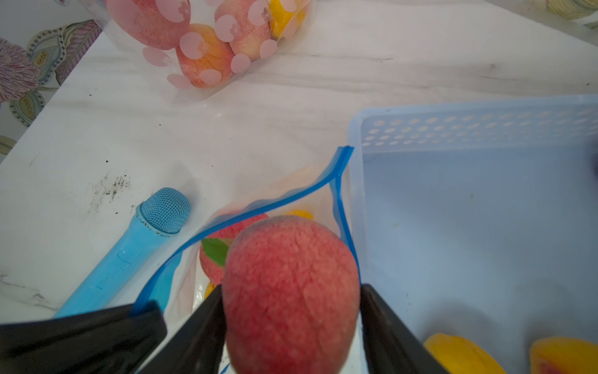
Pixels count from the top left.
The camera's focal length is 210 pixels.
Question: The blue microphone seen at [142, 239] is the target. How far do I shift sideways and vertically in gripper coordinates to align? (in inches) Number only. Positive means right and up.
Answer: (-6.0, -2.3)

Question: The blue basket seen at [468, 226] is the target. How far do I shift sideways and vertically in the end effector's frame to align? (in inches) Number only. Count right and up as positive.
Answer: (7.2, -2.0)

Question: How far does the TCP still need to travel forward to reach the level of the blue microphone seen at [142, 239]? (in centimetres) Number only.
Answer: 10.0

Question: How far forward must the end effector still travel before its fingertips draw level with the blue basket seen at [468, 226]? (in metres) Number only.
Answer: 0.114

